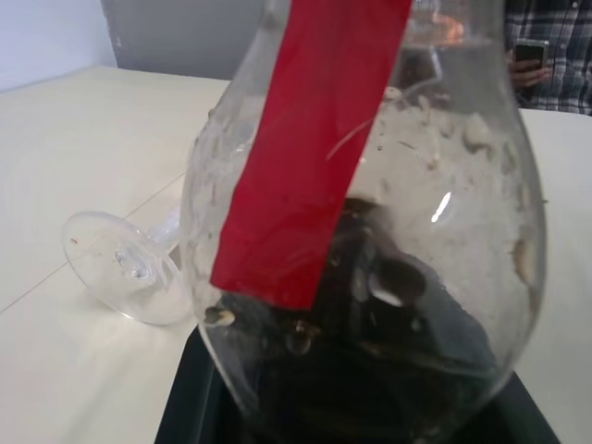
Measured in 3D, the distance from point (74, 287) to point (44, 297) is 1.9 centimeters.
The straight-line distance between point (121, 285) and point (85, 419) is 8.6 centimeters.
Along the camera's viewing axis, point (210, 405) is 6.0 centimeters out.
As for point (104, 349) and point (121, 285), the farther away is point (121, 285).
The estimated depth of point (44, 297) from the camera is 23.5 centimeters.
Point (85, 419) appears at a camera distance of 17.2 centimeters.
